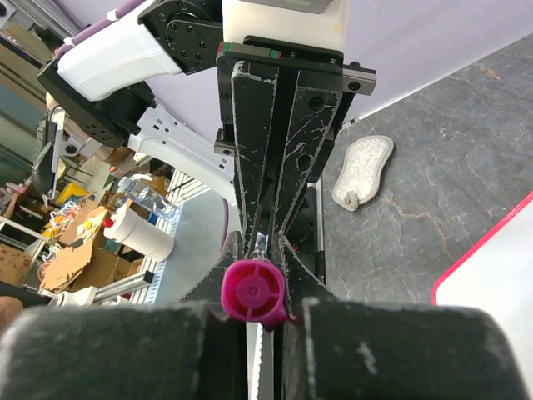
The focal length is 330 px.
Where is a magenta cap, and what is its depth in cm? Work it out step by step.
Position in the image: (252, 293)
Opposite edges: (251, 260), (255, 321)
Size in the image = sqrt((255 - 251)**2 + (321 - 260)**2) = 61 px
Actual size ~ 1.4 cm
Distance from the camera = focal length * actual size / size in the image = 330 * 1.4 / 61 = 7.6 cm
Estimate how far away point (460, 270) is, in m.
0.344
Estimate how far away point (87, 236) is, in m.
2.549
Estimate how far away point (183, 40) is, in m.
0.258
